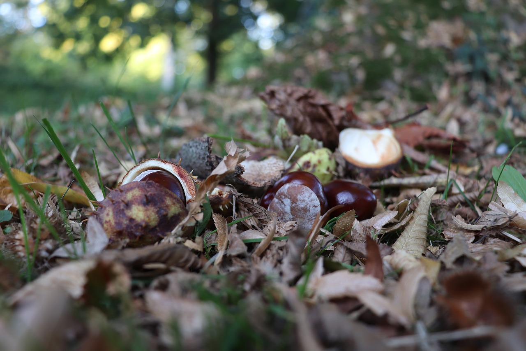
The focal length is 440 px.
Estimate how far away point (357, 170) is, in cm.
32.6
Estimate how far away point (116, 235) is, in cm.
20.1
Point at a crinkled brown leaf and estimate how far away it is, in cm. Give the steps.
Pixel: (155, 259)
Opposite edges: (100, 254), (200, 259)
Span in pixels = √((200 - 100)² + (259 - 254)²) = 100 px
Actual span ≈ 4.4 cm
Depth = focal length · actual span / span in pixels = 440 · 4.4 / 100 = 19.4 cm
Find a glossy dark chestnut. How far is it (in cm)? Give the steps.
Pixel: (297, 180)
Opposite edges: (266, 190), (323, 187)
Span in pixels = √((323 - 266)² + (190 - 187)²) = 57 px
Actual span ≈ 3.3 cm
Depth = focal length · actual span / span in pixels = 440 · 3.3 / 57 = 25.5 cm
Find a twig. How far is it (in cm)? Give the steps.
Pixel: (443, 337)
Opposite edges: (385, 343), (499, 329)
Span in pixels = √((499 - 385)² + (343 - 329)²) = 115 px
Actual span ≈ 4.0 cm
Depth = focal length · actual span / span in pixels = 440 · 4.0 / 115 = 15.3 cm
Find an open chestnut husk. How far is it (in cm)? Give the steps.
Pixel: (146, 204)
Opposite edges: (108, 235), (187, 171)
Span in pixels = √((187 - 108)² + (235 - 171)²) = 102 px
Actual span ≈ 4.8 cm
Depth = focal length · actual span / span in pixels = 440 · 4.8 / 102 = 20.7 cm
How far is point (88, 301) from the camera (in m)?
0.166
